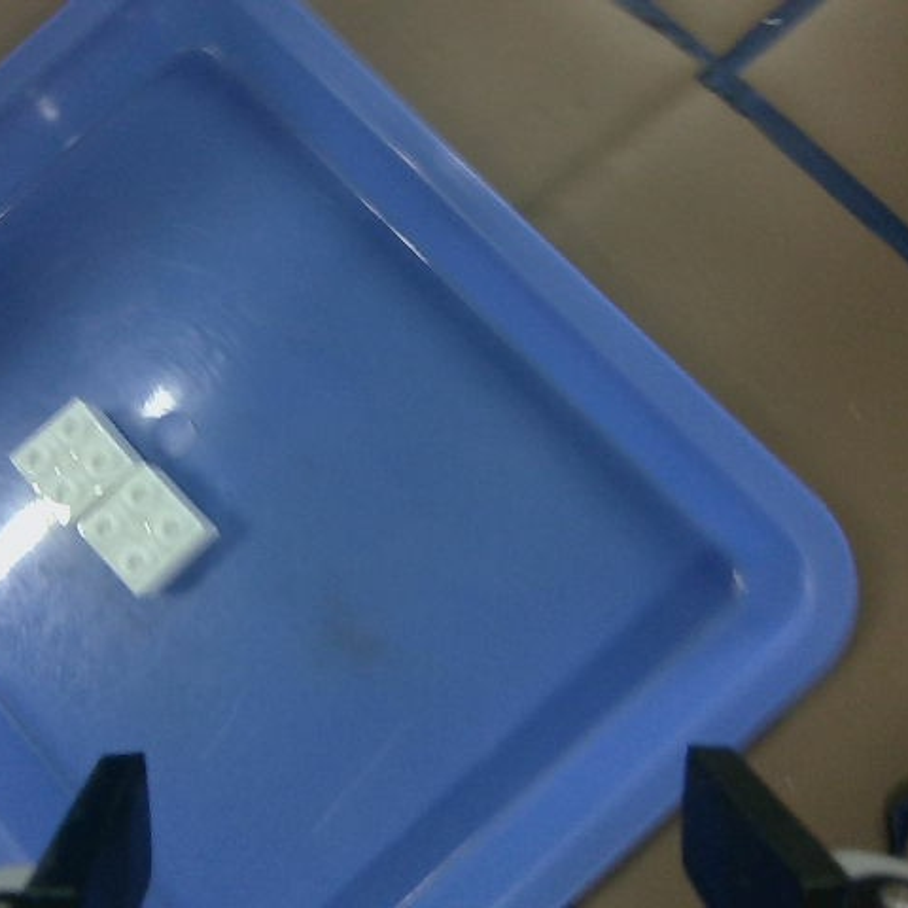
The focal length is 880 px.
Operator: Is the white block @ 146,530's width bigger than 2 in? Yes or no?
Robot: no
